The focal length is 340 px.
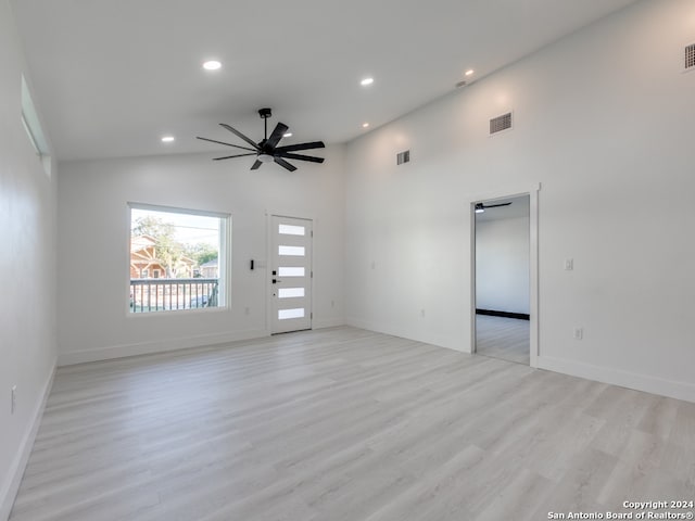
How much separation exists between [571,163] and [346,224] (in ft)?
14.1

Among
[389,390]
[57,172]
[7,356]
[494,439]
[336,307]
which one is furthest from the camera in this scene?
[336,307]

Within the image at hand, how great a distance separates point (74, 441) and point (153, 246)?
330 cm

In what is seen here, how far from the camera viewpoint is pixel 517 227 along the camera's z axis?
27.5 feet

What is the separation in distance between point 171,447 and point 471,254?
426cm

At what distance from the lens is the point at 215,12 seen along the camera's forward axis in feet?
7.46

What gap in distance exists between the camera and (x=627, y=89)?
3607 mm

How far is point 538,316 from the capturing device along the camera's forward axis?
4250mm

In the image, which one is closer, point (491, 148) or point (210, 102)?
point (210, 102)

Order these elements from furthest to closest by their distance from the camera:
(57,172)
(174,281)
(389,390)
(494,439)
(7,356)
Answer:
(174,281)
(57,172)
(389,390)
(494,439)
(7,356)

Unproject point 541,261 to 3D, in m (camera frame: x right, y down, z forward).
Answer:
(2.41, 0.01, 4.25)

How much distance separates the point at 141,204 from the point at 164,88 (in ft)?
8.32

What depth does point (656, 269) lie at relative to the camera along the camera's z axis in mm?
3385

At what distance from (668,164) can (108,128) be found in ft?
18.6

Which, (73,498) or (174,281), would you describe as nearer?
(73,498)

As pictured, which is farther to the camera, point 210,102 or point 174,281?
point 174,281

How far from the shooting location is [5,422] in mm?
1781

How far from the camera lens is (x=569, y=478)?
6.66 ft

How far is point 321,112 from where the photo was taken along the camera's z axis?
192 inches

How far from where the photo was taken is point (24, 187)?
91.7 inches

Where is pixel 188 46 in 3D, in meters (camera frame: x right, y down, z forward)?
(-1.18, -1.59, 2.54)

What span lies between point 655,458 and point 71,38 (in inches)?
181

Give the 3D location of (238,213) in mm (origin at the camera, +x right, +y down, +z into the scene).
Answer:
(-1895, -820, 5938)
